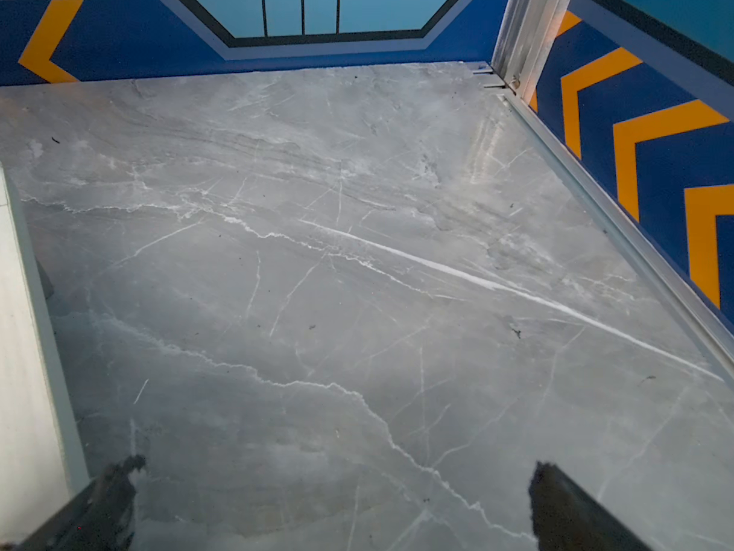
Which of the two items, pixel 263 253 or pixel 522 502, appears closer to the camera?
pixel 522 502

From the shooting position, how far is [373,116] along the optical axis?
0.339 meters

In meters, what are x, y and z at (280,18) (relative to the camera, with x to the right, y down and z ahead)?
(-0.086, -0.236, 0.380)

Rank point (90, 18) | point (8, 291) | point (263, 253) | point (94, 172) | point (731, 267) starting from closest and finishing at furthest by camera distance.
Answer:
point (8, 291) → point (263, 253) → point (94, 172) → point (731, 267) → point (90, 18)

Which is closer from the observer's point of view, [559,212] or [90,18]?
[559,212]

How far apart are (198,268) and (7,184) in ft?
0.306

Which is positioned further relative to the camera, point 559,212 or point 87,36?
point 87,36

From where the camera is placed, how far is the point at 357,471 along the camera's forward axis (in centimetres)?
17.2

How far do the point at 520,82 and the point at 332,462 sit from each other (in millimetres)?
432

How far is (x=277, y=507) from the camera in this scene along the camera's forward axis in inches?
6.32

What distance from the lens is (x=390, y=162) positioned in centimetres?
30.4

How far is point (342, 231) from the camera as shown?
0.254 metres

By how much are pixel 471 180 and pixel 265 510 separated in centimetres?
23.4

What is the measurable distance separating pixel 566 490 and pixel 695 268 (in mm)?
305

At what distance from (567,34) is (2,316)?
478 mm

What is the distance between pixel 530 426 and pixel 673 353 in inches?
3.68

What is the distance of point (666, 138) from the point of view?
325 millimetres

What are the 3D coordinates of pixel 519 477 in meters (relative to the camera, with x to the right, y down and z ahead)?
(0.062, 0.078, 0.179)

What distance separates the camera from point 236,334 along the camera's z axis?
203 millimetres

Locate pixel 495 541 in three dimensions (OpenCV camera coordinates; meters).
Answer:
(0.047, 0.094, 0.164)

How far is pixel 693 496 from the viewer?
183 mm

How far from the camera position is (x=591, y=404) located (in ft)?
0.665

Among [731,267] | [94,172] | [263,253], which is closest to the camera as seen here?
[263,253]
